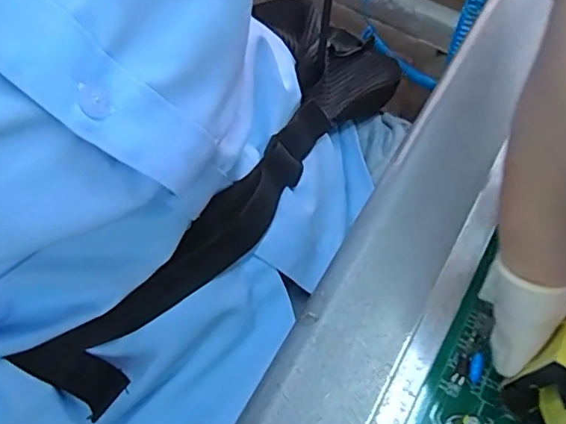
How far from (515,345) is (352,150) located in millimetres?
261

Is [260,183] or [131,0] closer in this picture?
[131,0]

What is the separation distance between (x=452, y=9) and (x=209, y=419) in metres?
0.477

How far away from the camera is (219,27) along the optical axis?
20.8 centimetres

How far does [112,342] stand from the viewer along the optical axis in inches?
11.62

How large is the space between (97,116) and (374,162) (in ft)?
0.788

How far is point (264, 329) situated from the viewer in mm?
329

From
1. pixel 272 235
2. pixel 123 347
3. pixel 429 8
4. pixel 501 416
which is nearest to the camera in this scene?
pixel 501 416

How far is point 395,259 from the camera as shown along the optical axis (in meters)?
0.199

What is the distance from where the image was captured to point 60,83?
0.177 m

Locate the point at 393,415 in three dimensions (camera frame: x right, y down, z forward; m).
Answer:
(0.036, 0.066, 0.176)

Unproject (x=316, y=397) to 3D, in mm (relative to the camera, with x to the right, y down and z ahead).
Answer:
(11, 59, 175)

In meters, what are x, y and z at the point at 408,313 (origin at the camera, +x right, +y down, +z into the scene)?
(0.043, 0.035, 0.186)

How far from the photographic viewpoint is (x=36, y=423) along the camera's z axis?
1.008 ft

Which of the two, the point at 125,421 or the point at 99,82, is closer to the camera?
the point at 99,82

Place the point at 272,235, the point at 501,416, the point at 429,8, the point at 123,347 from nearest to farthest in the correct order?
the point at 501,416, the point at 123,347, the point at 272,235, the point at 429,8

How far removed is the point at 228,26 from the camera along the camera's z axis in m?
0.212

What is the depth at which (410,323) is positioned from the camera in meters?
0.184

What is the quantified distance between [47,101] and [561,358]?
164 mm

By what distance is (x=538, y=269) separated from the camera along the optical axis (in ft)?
0.442

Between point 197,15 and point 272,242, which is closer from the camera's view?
point 197,15

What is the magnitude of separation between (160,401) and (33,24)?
0.725 ft

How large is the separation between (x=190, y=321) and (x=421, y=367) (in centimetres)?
15.7
